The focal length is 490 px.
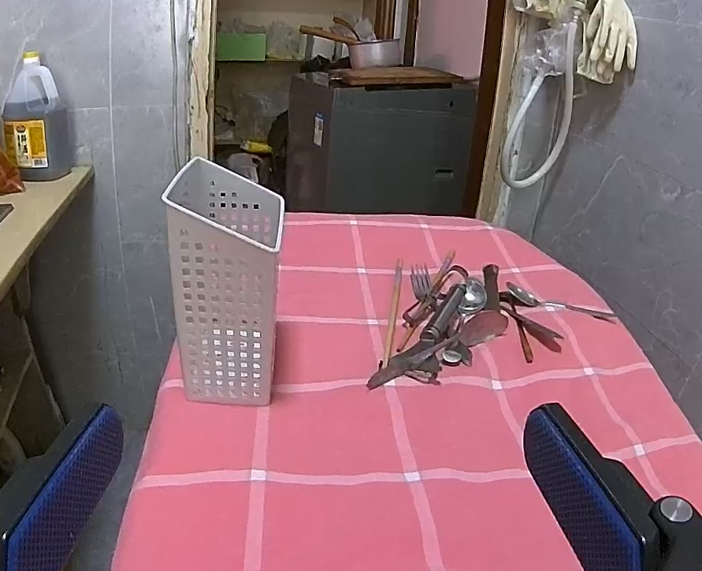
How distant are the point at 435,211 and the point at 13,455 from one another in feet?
4.786

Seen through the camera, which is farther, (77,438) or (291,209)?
(291,209)

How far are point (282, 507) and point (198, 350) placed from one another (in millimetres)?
131

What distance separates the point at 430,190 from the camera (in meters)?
1.540

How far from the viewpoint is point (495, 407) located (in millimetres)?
391

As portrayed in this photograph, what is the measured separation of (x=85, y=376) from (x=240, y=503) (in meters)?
1.043

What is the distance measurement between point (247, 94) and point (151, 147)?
1323 mm

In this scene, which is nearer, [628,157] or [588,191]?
[628,157]

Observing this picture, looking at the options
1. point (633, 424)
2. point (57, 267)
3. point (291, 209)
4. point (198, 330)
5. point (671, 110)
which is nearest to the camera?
point (198, 330)

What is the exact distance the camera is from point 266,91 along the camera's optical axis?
2093mm

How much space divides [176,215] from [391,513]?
23.1 cm

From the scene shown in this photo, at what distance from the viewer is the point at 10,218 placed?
620 millimetres

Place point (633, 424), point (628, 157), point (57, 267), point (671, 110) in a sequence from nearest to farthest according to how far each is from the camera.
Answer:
point (633, 424) → point (671, 110) → point (628, 157) → point (57, 267)

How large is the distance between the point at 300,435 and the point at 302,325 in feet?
0.515

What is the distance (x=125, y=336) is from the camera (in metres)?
1.091

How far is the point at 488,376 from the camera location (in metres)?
0.428

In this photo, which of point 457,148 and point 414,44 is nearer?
point 457,148

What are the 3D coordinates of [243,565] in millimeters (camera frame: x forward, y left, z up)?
(238, 58, -160)

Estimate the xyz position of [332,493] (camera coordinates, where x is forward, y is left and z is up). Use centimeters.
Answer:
(29.5, 1.1, -13.5)

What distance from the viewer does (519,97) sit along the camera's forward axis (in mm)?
1009

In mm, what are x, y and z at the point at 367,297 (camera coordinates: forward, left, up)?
(543, -19, -14)

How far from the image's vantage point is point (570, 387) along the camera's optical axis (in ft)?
1.358

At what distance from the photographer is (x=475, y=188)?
4.046 feet
